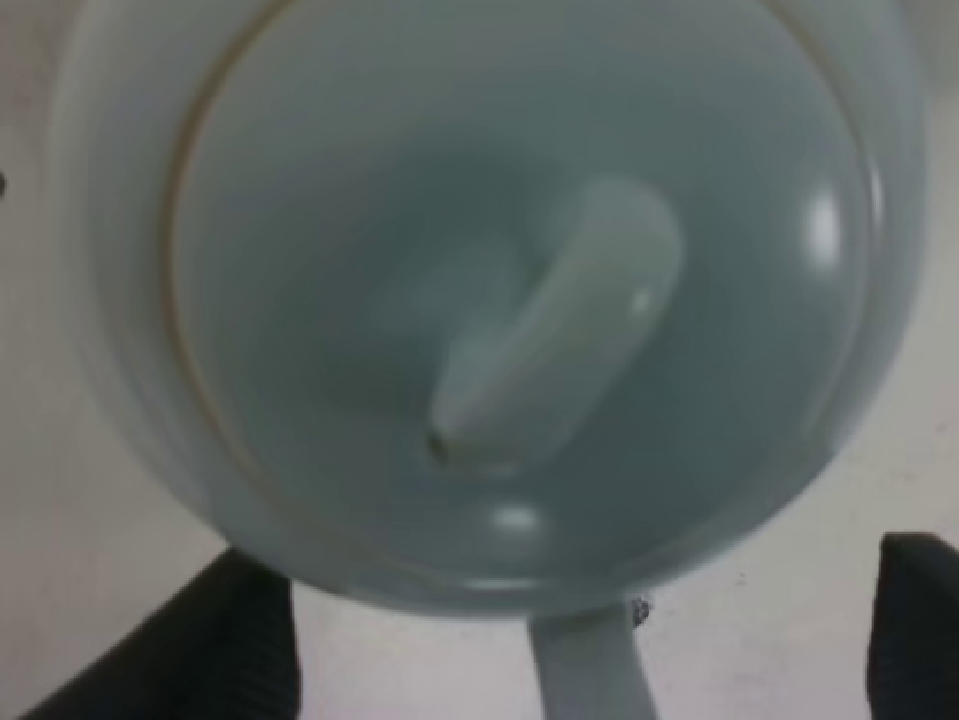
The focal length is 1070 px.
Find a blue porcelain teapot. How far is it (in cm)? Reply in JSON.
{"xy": [354, 191], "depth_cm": 6.7}
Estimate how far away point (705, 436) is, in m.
0.075
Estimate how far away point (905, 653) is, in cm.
11.4
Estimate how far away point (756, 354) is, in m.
0.073
